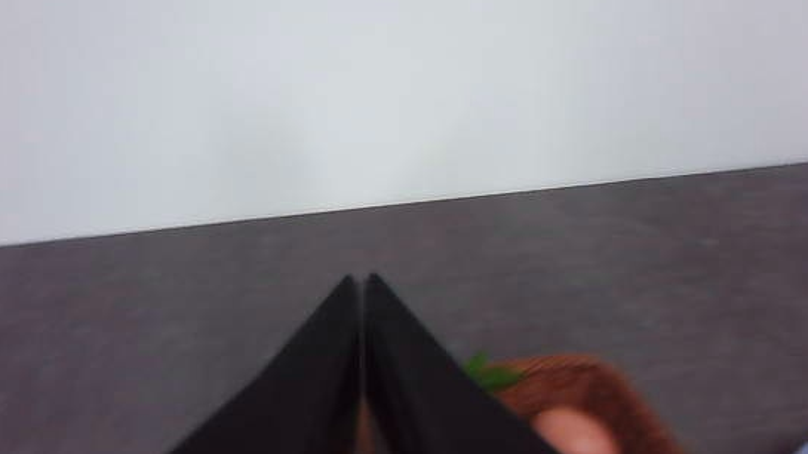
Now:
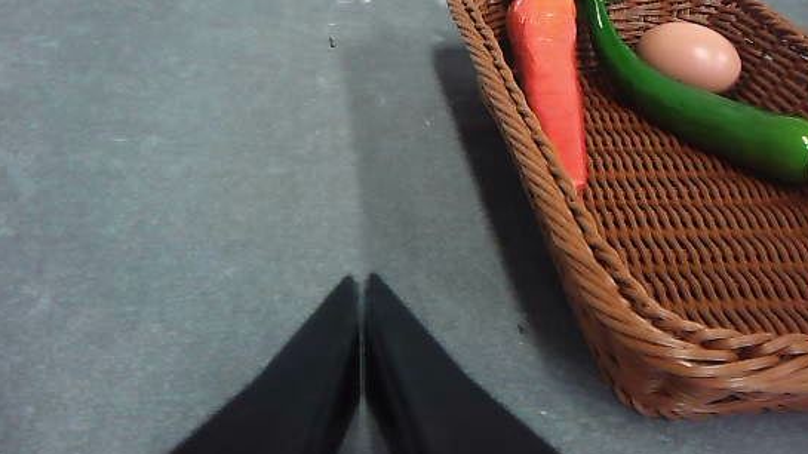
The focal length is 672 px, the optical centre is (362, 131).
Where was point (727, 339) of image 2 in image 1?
out of view
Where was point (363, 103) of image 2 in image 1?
out of view
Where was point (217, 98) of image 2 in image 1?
out of view
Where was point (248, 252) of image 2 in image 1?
out of view
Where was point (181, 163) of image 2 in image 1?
out of view
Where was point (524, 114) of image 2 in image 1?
out of view
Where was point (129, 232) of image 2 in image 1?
out of view
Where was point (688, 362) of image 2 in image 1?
out of view
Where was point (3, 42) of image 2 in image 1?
out of view
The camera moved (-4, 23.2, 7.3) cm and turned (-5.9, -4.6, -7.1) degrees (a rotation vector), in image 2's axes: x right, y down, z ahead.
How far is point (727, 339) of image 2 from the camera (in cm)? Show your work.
Match in image 1: out of view, so can't triangulate
Estimated depth ≈ 18.8 cm
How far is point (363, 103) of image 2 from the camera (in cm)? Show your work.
Match in image 1: out of view, so can't triangulate
Estimated depth ≈ 41.3 cm
